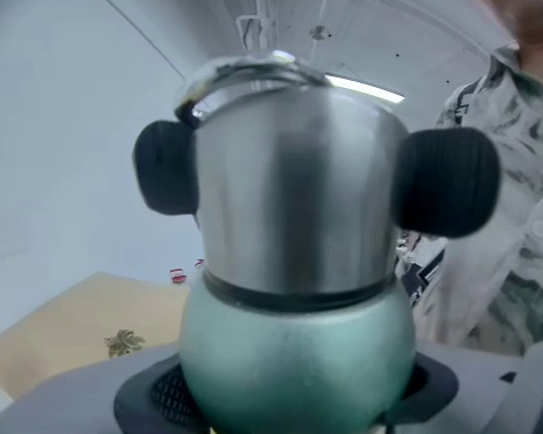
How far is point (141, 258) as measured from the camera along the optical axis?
113.6 cm

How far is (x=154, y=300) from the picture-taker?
22.34 inches

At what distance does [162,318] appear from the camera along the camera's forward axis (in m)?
0.470

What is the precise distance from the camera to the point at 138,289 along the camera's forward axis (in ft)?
2.038

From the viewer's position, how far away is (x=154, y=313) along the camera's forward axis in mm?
492

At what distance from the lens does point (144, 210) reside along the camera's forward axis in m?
1.184

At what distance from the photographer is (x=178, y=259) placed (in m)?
1.675

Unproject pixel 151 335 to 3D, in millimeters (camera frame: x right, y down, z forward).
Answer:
(-366, 325, 392)

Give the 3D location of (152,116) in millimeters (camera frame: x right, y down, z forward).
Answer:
(-893, -775, 1144)

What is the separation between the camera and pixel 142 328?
0.412 meters
